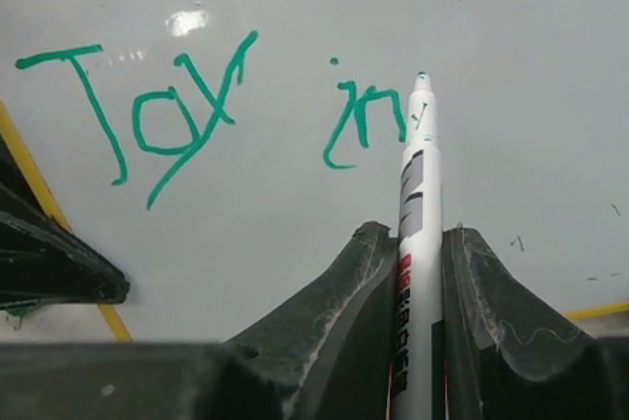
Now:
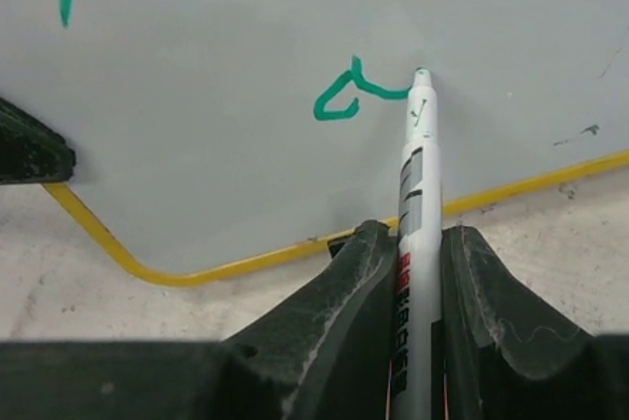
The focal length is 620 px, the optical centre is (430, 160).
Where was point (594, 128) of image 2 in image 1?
hidden
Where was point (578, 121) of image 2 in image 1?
hidden
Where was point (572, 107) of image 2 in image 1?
hidden
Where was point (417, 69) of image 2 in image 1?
hidden
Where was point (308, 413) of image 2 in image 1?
on the gripper
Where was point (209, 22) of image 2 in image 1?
[243, 216]
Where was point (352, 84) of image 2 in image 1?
hidden
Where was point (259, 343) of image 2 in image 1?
on the gripper
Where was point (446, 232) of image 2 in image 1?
on the gripper
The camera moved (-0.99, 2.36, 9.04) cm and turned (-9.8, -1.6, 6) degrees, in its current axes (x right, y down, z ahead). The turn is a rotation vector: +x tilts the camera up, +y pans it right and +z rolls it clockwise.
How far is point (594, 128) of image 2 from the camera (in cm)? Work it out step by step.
Same point in image 1: hidden, so can't triangulate
Depth ≈ 20.8 cm
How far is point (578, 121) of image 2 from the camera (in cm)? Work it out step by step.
Same point in image 1: hidden, so can't triangulate
Depth ≈ 20.5 cm
